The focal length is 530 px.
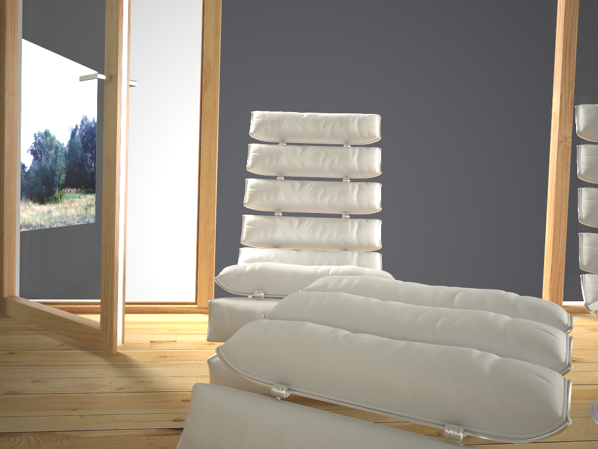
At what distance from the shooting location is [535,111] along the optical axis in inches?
110

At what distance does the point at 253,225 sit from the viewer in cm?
212

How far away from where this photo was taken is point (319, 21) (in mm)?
2610

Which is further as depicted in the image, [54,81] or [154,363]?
[54,81]

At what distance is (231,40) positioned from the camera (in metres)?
2.56

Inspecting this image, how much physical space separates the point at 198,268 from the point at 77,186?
2.49 ft

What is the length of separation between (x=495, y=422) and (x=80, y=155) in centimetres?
179

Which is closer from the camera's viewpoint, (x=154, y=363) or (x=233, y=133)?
(x=154, y=363)

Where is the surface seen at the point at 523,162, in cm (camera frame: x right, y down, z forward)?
(120, -33, 281)

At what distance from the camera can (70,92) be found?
6.75ft

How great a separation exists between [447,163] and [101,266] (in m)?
1.78

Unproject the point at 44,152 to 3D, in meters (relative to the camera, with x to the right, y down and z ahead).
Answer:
(-1.06, -0.30, 2.19)

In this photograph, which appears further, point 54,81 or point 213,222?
point 213,222

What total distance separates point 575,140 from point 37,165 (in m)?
2.69

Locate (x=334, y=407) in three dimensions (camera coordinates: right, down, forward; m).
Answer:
(0.10, 0.53, 1.55)

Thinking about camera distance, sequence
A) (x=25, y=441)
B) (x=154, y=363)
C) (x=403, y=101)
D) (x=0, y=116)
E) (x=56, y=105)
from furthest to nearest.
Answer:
(x=403, y=101) > (x=0, y=116) > (x=56, y=105) > (x=154, y=363) > (x=25, y=441)

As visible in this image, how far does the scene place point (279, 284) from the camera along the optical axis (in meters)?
1.59

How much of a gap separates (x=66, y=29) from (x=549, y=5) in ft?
7.86

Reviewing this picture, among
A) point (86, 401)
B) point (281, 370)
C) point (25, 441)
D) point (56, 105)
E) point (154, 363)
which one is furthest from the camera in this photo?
point (56, 105)

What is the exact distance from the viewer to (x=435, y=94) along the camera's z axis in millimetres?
2716

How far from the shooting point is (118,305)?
194cm

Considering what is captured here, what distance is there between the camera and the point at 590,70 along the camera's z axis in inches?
111

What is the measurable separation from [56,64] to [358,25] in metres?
1.43
